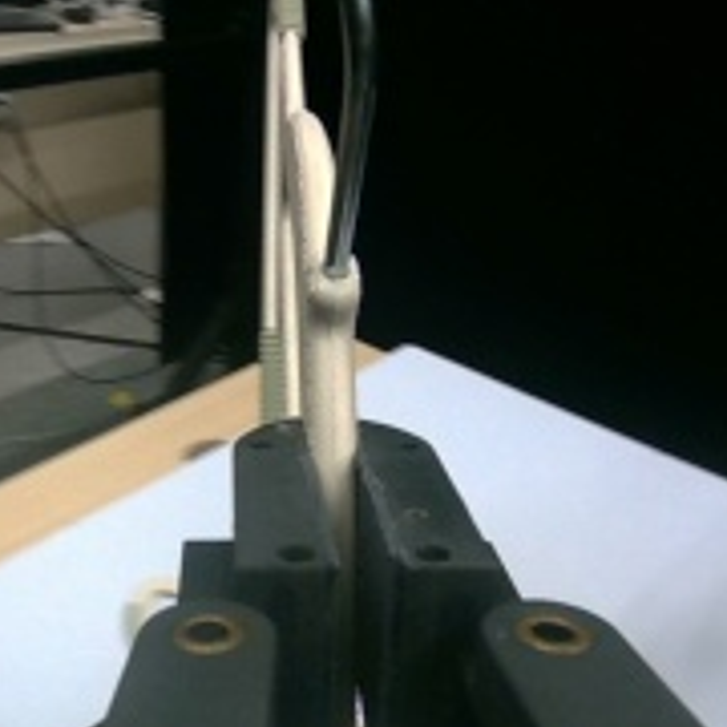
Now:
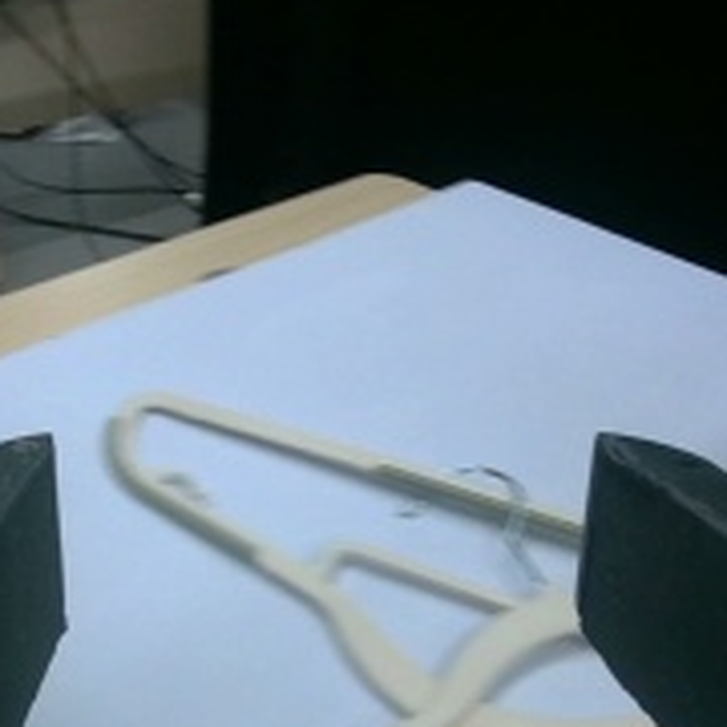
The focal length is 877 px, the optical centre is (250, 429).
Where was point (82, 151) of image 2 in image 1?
[37, 253]
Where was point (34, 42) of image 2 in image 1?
out of view
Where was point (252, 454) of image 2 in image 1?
hidden
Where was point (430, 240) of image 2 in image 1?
[377, 408]
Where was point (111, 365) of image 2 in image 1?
[122, 549]
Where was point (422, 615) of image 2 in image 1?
out of view
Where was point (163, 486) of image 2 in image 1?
hidden
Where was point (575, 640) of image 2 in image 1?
out of view
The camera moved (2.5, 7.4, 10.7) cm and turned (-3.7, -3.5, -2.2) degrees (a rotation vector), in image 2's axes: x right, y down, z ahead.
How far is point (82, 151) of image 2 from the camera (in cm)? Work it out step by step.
Match in image 1: (37, 253)
Lens distortion: small
Corrected for the turn = (37, 253) rotated by (3.7, 3.5, 2.2) degrees = (98, 189)
Shift in y = 189 - 151 = 38 px
Pixels from centre = 189 - 429 = -240 px
Depth = (focal length * move down - pixels from centre * move ahead) / shift = (877 * 7.4 - (-240) * 10.7) / 38 = (6489.8 - (-2568)) / 38 = 9057.8 / 38 = 238.4 cm
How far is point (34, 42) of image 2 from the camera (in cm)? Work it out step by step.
Match in image 1: out of view, so can't triangulate
Depth ≈ 162.1 cm
